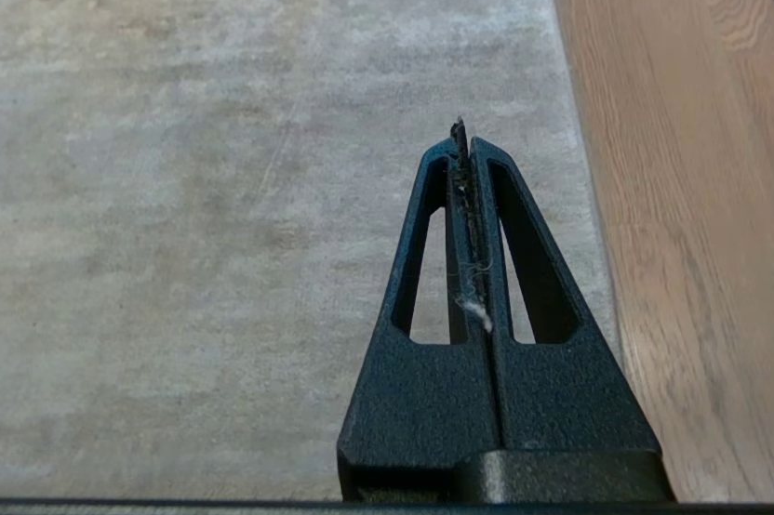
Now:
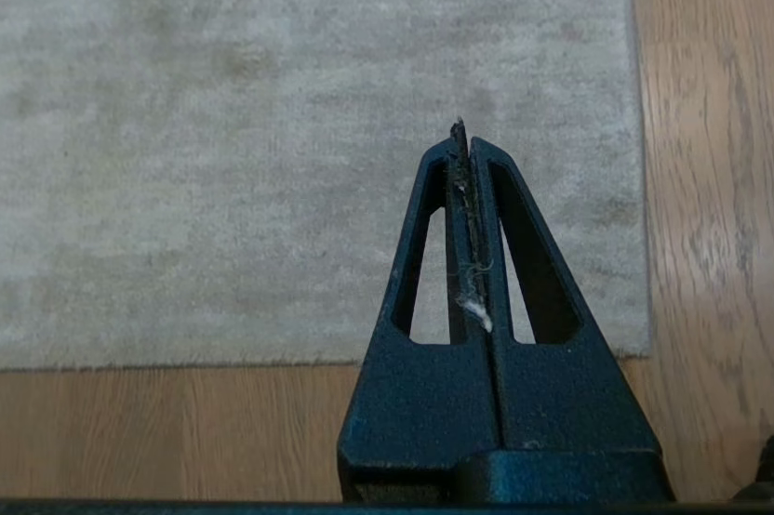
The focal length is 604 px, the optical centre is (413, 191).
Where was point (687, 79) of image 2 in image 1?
[646, 252]
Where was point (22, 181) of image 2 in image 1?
[78, 329]
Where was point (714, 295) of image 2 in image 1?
[695, 439]
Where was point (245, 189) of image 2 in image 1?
[271, 338]
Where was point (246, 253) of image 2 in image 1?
[267, 395]
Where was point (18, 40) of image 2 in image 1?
[99, 216]
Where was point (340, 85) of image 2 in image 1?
[358, 255]
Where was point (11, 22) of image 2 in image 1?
[96, 203]
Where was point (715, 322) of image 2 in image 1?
[699, 465]
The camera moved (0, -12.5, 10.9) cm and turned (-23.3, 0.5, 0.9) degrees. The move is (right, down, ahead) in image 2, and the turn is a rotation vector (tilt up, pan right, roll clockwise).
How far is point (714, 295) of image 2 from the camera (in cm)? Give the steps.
Match in image 1: (695, 439)
Lens distortion: small
Without the rotation = (695, 439) rotated by (23.3, -0.5, -0.9) degrees = (670, 176)
Parallax in y = 176 − 295 = -119 px
Pixels from centre = 176 − 191 = -15 px
Depth = (focal length × move down − pixels from centre × move ahead) / parallax = (604 × (-12.5) − (-15) × 10.9) / (-119) = (-7550 − (-163.5)) / (-119) = -7386.5 / (-119) = 62.1 cm
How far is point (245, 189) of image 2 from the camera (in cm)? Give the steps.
Match in image 1: (271, 338)
Lens distortion: small
Without the rotation = (271, 338) rotated by (23.3, -0.5, -0.9) degrees = (268, 91)
Parallax in y = 91 − 189 = -98 px
Pixels from centre = 91 − 191 = -100 px
Depth = (focal length × move down − pixels from centre × move ahead) / parallax = (604 × (-12.5) − (-100) × 10.9) / (-98) = (-7550 − (-1090)) / (-98) = -6460 / (-98) = 65.9 cm
